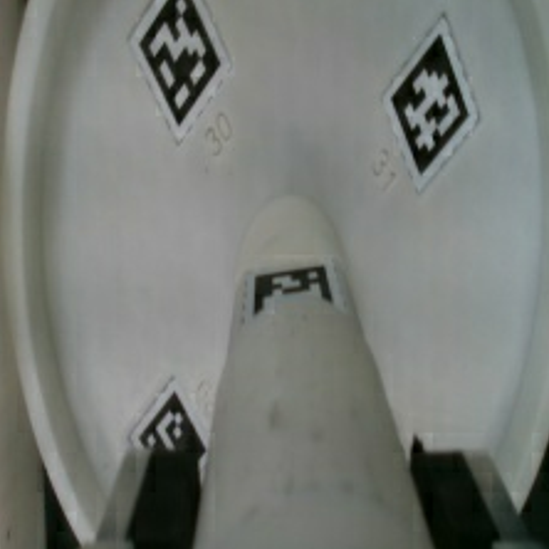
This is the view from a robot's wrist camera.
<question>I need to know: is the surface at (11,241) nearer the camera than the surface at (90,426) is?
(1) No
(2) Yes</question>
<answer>2</answer>
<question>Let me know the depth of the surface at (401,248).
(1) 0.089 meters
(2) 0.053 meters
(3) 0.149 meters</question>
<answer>3</answer>
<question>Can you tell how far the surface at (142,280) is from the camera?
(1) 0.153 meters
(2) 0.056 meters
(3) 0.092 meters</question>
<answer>1</answer>
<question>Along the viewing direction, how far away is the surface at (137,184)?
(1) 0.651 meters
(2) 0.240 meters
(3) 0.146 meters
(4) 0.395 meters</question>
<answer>3</answer>
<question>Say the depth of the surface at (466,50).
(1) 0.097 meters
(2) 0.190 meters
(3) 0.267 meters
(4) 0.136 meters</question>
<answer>4</answer>
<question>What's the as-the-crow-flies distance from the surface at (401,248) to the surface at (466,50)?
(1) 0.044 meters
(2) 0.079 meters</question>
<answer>1</answer>
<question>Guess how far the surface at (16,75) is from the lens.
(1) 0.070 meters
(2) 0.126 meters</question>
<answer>2</answer>
